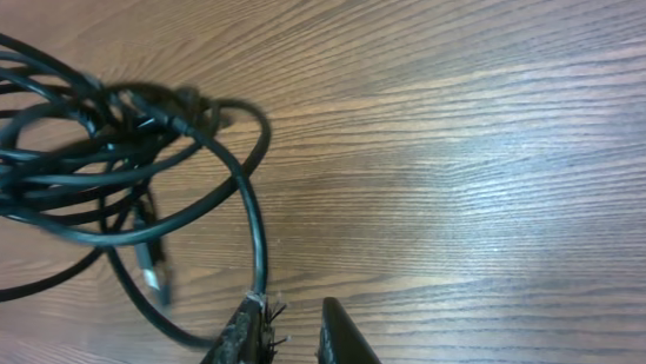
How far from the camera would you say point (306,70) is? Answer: approx. 0.390 m
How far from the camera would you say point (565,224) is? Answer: approx. 0.280 m
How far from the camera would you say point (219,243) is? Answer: approx. 0.422 m
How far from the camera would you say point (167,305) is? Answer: approx. 0.449 m
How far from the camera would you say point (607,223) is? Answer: approx. 0.270 m
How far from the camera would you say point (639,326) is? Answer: approx. 0.258 m
